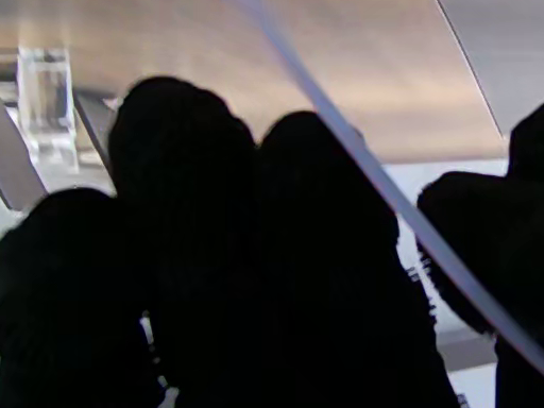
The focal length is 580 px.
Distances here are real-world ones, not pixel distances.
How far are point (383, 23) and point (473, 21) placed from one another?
79 mm

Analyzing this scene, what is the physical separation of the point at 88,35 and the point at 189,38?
0.069 m

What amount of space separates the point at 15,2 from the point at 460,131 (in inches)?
13.19

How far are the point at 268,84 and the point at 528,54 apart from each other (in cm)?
22.4

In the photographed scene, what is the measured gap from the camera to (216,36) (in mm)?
442

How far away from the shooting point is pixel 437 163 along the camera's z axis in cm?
45.9

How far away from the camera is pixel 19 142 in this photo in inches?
17.47

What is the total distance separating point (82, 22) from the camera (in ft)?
1.440

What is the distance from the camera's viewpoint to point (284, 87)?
44.7 centimetres

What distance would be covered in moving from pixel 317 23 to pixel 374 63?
2.12 inches

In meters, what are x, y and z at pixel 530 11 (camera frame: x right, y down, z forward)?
(0.222, -0.167, 0.460)

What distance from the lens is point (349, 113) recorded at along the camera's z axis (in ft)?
1.481

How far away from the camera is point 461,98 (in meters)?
0.459

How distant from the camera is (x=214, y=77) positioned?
44.6cm

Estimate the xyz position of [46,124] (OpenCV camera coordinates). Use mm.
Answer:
(-152, -57, 445)

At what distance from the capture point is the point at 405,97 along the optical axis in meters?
0.454

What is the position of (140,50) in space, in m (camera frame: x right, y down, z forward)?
(-0.091, -0.112, 0.445)
